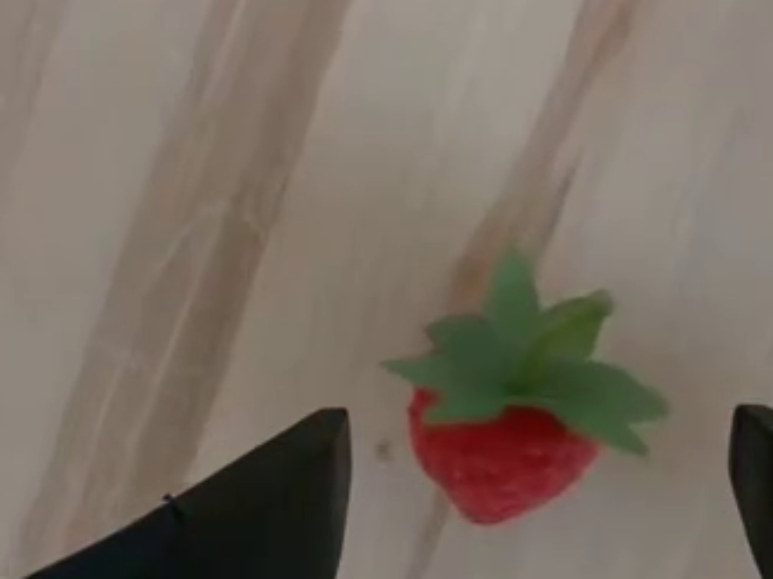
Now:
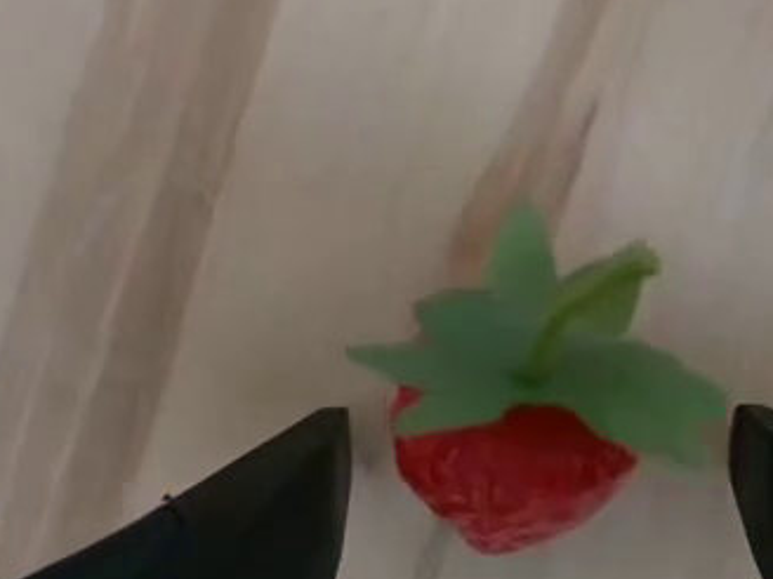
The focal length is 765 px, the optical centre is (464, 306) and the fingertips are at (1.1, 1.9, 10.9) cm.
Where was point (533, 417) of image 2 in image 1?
[521, 415]
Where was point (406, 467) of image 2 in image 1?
[419, 450]
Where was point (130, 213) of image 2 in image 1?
[200, 241]
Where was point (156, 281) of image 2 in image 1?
[218, 296]
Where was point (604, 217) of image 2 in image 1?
[578, 255]
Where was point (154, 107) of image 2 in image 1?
[222, 158]
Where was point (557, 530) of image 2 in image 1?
[536, 505]
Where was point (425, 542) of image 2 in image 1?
[428, 514]
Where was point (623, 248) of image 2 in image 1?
[588, 295]
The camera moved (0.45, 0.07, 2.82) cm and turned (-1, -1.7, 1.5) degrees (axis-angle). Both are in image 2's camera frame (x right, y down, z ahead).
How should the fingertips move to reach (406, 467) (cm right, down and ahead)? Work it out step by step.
Same point in image 1: (419, 450)
Lens distortion: small
Without the rotation = (419, 450) rotated by (1, 1.7, -1.5) degrees = (445, 437)
Parallax in x = 445 − 406 = 39 px
Pixels from centre = 445 − 464 = -19 px
Depth = (focal length × move right − pixels from centre × move ahead) ÷ parallax = (765 × 0.45 − (-19) × 2.82) ÷ 39 = (344.25 − (-53.58)) ÷ 39 = 397.83 ÷ 39 = 10.2 cm
Right of the camera = (x − centre x) × depth ÷ focal length = (406 − 464) × 10.2 ÷ 765 = -0.8 cm
Down from the camera = (y − centre y) × depth ÷ focal length = (467 − 306) × 10.2 ÷ 765 = 2.1 cm
From the fingertips = (right, down, depth) − fingertips = (-0.8, 2.1, 10.2) − (1.1, 1.9, 10.9) = (-1.9, 0.2, -0.7) cm
Between the fingers? yes
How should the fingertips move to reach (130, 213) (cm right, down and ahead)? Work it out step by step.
Same point in image 1: (200, 241)
Lens distortion: small
Without the rotation = (200, 241) rotated by (1, 1.7, -1.5) degrees = (223, 235)
Parallax in x = 223 − 130 = 93 px
Pixels from centre = 223 − 464 = -241 px
Depth = (focal length × move right − pixels from centre × move ahead) ÷ parallax = (765 × 0.45 − (-241) × 2.82) ÷ 93 = (344.25 − (-679.62)) ÷ 93 = 1023.87 ÷ 93 = 11.0 cm
Right of the camera = (x − centre x) × depth ÷ focal length = (130 − 464) × 11.0 ÷ 765 = -4.8 cm
Down from the camera = (y − centre y) × depth ÷ focal length = (213 − 306) × 11.0 ÷ 765 = -1.3 cm
From the fingertips = (right, down, depth) − fingertips = (-4.8, -1.3, 11.0) − (1.1, 1.9, 10.9) = (-5.9, -3.2, 0.1) cm
Between the fingers? no
